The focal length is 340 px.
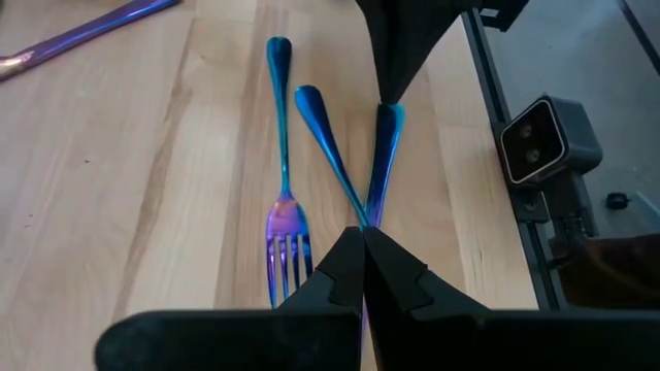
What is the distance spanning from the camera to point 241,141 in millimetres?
216

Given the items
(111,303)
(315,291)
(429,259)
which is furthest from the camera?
(429,259)

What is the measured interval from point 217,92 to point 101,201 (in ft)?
0.329

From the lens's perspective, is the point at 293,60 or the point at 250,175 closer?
the point at 250,175

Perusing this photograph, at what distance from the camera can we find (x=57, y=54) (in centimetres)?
22.6

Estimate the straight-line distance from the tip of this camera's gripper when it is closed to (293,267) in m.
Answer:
0.083

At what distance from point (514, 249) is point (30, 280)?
0.266 meters

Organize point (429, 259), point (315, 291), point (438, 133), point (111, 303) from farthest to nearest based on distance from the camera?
point (438, 133) > point (429, 259) > point (111, 303) > point (315, 291)

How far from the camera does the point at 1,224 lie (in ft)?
0.567

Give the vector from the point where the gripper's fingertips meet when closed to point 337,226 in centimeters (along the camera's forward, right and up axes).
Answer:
(8.9, -0.7, -0.3)

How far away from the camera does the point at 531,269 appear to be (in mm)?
203

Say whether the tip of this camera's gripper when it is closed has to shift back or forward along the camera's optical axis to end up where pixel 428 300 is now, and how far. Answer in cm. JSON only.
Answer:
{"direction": "back", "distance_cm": 4.8}

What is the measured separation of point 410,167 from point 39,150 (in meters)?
0.227

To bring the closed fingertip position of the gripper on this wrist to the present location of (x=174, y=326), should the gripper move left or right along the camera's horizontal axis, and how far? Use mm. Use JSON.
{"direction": "left", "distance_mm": 26}

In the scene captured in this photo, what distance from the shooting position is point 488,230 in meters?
0.211

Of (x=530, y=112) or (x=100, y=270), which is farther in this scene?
(x=530, y=112)

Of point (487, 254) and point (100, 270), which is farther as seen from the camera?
point (487, 254)

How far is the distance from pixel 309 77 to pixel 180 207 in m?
0.131

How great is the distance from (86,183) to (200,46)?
0.415 ft

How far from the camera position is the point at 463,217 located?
213 millimetres

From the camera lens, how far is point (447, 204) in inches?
8.49

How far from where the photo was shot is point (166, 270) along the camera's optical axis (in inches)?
6.83

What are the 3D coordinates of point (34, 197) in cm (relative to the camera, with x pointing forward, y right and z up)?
(18.1, -16.4, -0.4)

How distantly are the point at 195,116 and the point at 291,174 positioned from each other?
0.249 feet

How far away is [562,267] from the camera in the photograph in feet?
0.661

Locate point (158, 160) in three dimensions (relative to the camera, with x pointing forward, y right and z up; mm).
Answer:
(202, -106, 18)

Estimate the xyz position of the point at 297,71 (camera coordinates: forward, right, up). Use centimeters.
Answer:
(25.1, -2.7, 8.8)
